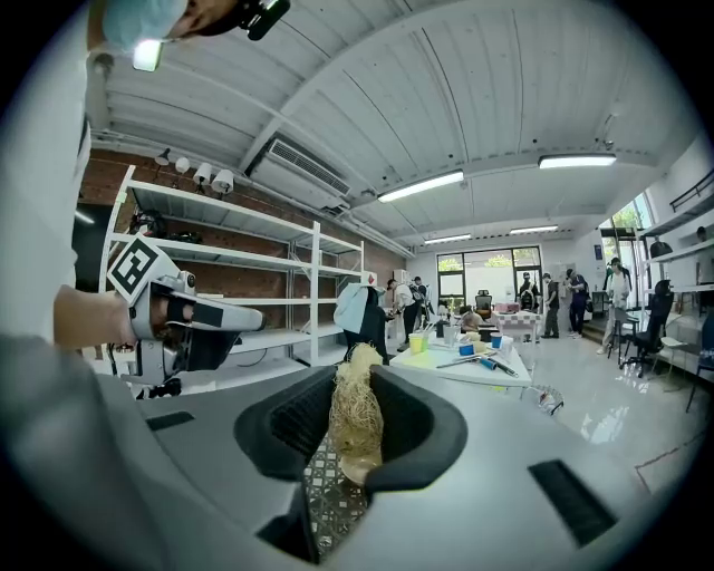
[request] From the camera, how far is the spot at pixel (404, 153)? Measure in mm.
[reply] Looks like 1859 millimetres.
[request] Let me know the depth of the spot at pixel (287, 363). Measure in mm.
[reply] Estimated at 1961 millimetres.
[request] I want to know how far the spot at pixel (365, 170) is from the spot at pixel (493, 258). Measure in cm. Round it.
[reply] About 437 centimetres apart.
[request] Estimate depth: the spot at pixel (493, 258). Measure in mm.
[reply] About 4042 millimetres.
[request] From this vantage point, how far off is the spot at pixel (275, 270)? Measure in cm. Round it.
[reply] Depth: 220 centimetres.
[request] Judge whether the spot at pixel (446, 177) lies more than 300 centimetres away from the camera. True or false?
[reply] False
